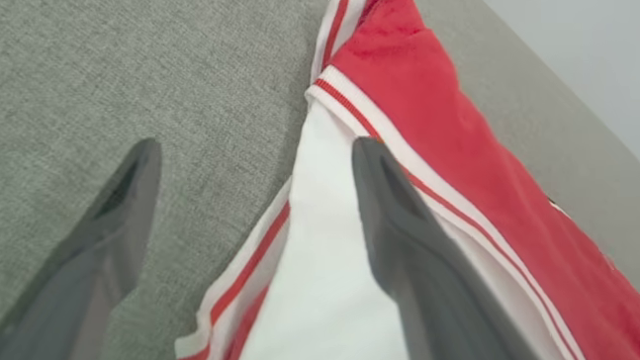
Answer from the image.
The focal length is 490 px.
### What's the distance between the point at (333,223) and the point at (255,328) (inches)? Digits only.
1.8

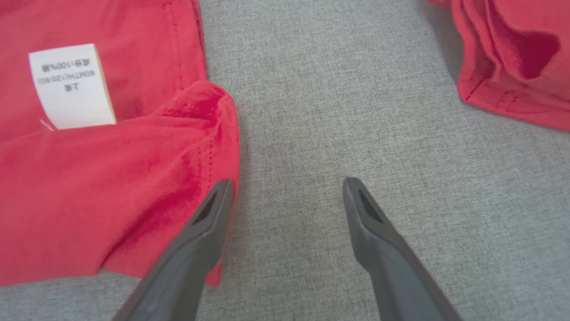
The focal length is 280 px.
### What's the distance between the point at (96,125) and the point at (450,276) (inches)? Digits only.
6.6

